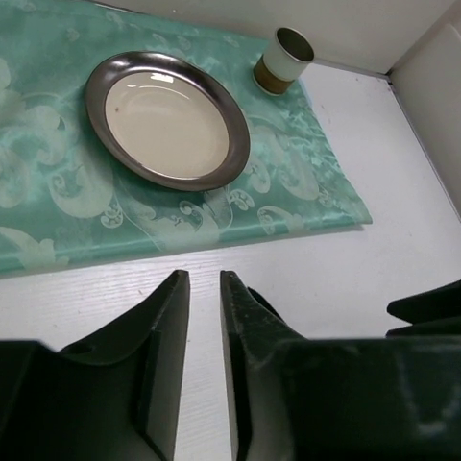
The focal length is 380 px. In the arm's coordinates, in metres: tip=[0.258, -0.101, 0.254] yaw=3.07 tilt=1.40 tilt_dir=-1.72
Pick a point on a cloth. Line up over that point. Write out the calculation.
Cloth: at (13, 173)
Spot straight below the gripper: (97, 370)
Offset right in the picture ≈ -0.114 m
Offset up in the picture ≈ 0.185 m
Picture right, in the arm's axes = (cos(yaw), sin(yaw)) = (cos(3.07), sin(3.07)) = (-0.997, 0.072)
Picture up, in the arm's axes = (-sin(yaw), cos(yaw)) = (-0.072, -0.997)
Move = offset right · picture right + offset up · picture up = -0.114 · (-0.997, 0.072) + 0.185 · (-0.072, -0.997) = (0.100, -0.193) m
Goal = tip + move = (0.258, -0.101) + (0.100, -0.193) = (0.358, -0.294) m
Distance to move = √(0.100² + (-0.193)²) = 0.217 m
Already lined up (within 0.02 m)? 0.217 ≥ 0.02, so no
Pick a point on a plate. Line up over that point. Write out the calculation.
Plate: at (167, 119)
Spot straight below the gripper: (97, 370)
Offset right in the picture ≈ 0.043 m
Offset up in the picture ≈ 0.321 m
Picture right, in the arm's axes = (cos(yaw), sin(yaw)) = (cos(3.07), sin(3.07)) = (-0.997, 0.072)
Picture up, in the arm's axes = (-sin(yaw), cos(yaw)) = (-0.072, -0.997)
Move = offset right · picture right + offset up · picture up = 0.043 · (-0.997, 0.072) + 0.321 · (-0.072, -0.997) = (-0.066, -0.317) m
Goal = tip + move = (0.258, -0.101) + (-0.066, -0.317) = (0.192, -0.418) m
Distance to move = √((-0.066)² + (-0.317)²) = 0.324 m
Already lined up (within 0.02 m)? 0.324 ≥ 0.02, so no
